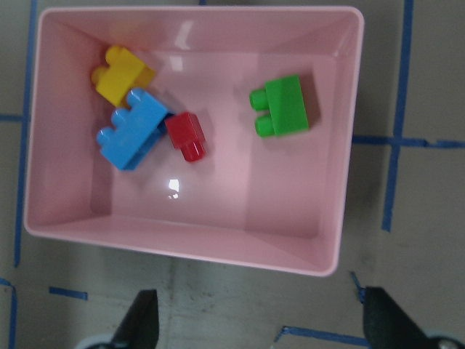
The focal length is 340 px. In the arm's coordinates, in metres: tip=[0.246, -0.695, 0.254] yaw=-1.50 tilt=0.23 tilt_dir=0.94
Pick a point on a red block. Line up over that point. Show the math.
Red block: at (183, 126)
Where the gripper would land: (282, 229)
Offset right in the picture ≈ -0.109 m
Offset up in the picture ≈ 0.123 m
Picture right, in the arm's axes = (cos(yaw), sin(yaw)) = (cos(-1.50), sin(-1.50)) = (0.071, -0.997)
Picture up, in the arm's axes = (-sin(yaw), cos(yaw)) = (0.997, 0.071)
Move = offset right × picture right + offset up × picture up = -0.109 × (0.071, -0.997) + 0.123 × (0.997, 0.071) = (0.115, 0.117) m
Goal = tip + move = (0.246, -0.695) + (0.115, 0.117) = (0.361, -0.578) m
Distance to move = √(0.115² + 0.117²) = 0.164 m
Lined up before moving (within 0.02 m)? 0.164 ≥ 0.02, so no
